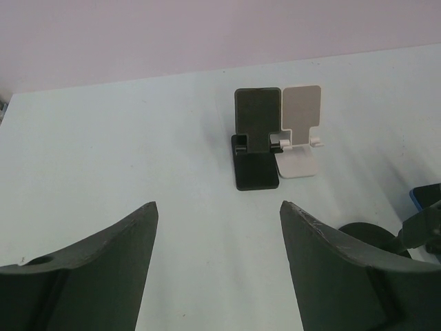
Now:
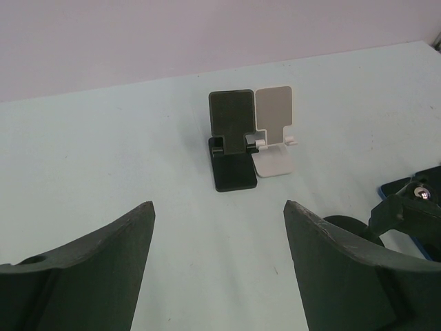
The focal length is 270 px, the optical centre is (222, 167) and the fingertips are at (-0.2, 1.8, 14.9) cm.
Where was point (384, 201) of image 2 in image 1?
[420, 214]
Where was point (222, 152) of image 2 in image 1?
[246, 151]
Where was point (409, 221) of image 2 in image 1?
out of view
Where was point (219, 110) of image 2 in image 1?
[244, 108]
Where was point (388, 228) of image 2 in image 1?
[422, 243]
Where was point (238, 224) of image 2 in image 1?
[257, 224]
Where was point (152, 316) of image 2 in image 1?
[166, 311]
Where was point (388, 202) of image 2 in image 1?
[423, 215]
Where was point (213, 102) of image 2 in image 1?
[239, 99]
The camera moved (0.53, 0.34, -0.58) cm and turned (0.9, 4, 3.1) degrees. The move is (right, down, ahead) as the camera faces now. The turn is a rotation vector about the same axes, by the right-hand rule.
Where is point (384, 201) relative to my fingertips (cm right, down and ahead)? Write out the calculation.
In image 1: (420, 214)
Lens distortion: small
With the camera's turn undone = (420, 214) rotated by (-0.9, -4, -3.1) degrees = (395, 206)
Disparity in x = 395 − 384 = 11 px
Pixels from centre = 395 − 222 = 173 px
Depth = (focal length × move right − pixels from centre × move ahead) ÷ disparity = (270 × 0.53 − 173 × (-0.58)) ÷ 11 = (143.1 − (-100.34)) ÷ 11 = 243.44 ÷ 11 = 22.1 cm
Right of the camera = (x − centre x) × depth ÷ focal length = (384 − 222) × 22.1 ÷ 270 = 13.3 cm
Down from the camera = (y − centre y) × depth ÷ focal length = (201 − 167) × 22.1 ÷ 270 = 2.8 cm
Offset = (right, down, depth) − fingertips = (13.3, 2.8, 22.1) − (-0.2, 1.8, 14.9) = (13.5, 1.0, 7.2) cm
Would closing now pinch that exact spot? no
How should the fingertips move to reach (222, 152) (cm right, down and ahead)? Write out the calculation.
In image 1: (246, 151)
Lens distortion: small
With the camera's turn undone = (246, 151) rotated by (-0.9, -4, -3.1) degrees = (226, 155)
Disparity in x = 226 − 222 = 4 px, too small to triangulate
Estimated depth ≈ 41.6 cm
Right of the camera = (x − centre x) × depth ÷ focal length = (222 − 222) × 41.6 ÷ 270 = 0.0 cm
Down from the camera = (y − centre y) × depth ÷ focal length = (152 − 167) × 41.6 ÷ 270 = -2.3 cm
Offset = (right, down, depth) − fingertips = (0.0, -2.3, 41.6) − (-0.2, 1.8, 14.9) = (0.2, -4.1, 26.7) cm
Would closing now pinch that exact spot? no
